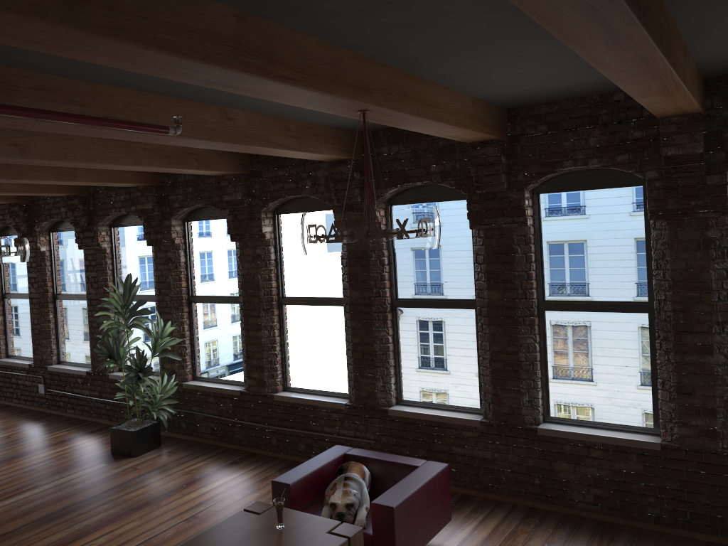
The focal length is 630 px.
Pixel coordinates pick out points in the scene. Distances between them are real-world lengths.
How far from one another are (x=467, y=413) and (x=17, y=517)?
4226 mm

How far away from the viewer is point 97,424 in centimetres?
856

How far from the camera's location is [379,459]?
199 inches

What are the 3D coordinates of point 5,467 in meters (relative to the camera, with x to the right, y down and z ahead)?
(-4.03, 2.51, 7.08)

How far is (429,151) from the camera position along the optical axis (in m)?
5.71

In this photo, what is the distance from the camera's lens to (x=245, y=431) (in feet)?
23.6

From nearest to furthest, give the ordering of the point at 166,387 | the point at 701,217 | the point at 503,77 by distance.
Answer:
the point at 503,77 → the point at 701,217 → the point at 166,387

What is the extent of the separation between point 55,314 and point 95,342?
49.1 inches

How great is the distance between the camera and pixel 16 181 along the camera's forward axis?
6352 mm

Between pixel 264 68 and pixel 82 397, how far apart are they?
766 cm

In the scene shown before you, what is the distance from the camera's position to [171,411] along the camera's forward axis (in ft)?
24.5

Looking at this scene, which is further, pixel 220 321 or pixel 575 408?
pixel 220 321

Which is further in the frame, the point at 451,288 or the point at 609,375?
the point at 451,288

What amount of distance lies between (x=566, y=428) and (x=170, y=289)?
490 cm

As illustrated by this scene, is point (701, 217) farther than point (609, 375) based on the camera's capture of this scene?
No

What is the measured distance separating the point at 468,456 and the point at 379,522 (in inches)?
67.0

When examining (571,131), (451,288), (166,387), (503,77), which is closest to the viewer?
(503,77)

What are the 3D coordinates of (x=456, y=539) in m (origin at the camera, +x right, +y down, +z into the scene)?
(0.71, 2.29, 4.88)

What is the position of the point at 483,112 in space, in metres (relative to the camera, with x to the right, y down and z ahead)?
(0.93, -1.01, 4.87)

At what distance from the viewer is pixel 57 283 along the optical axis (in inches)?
371

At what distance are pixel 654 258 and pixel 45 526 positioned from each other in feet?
18.4

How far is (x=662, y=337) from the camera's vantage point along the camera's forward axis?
4.82 m

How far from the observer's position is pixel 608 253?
5140 millimetres
